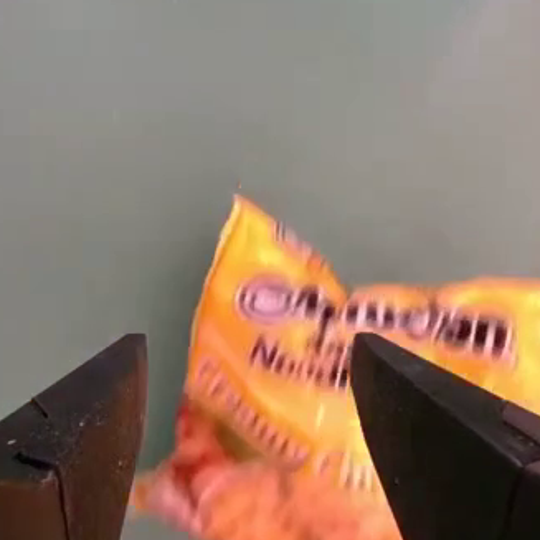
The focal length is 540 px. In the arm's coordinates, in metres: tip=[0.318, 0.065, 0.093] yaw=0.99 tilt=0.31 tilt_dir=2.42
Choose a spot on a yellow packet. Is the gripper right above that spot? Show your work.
Yellow packet: at (291, 347)
Going straight down, the gripper lands at: (237, 320)
Offset right in the picture ≈ 0.016 m
Offset up in the picture ≈ -0.008 m
Picture right, in the arm's axes = (cos(yaw), sin(yaw)) = (cos(0.99), sin(0.99)) = (0.549, 0.836)
Picture up, in the arm's axes = (-sin(yaw), cos(yaw)) = (-0.836, 0.549)
Move = offset right × picture right + offset up × picture up = 0.016 × (0.549, 0.836) + (-0.008) × (-0.836, 0.549) = (0.015, 0.009) m
New position = tip + move = (0.318, 0.065) + (0.015, 0.009) = (0.333, 0.074) m
Length of the move = √(0.015² + 0.009²) = 0.017 m
Lined up (within 0.02 m)? 0.017 < 0.02, so yes
